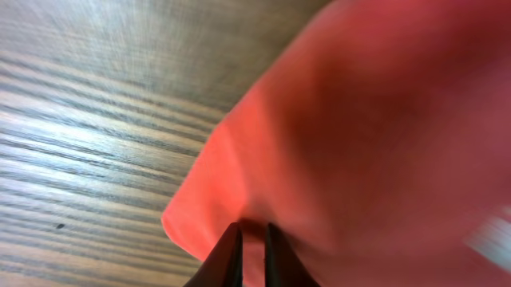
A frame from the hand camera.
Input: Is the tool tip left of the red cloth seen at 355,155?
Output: yes
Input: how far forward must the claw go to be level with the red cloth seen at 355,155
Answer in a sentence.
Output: Looking down the gripper's axis, the fingertips are behind the red cloth seen at 355,155 by 0.9 inches.
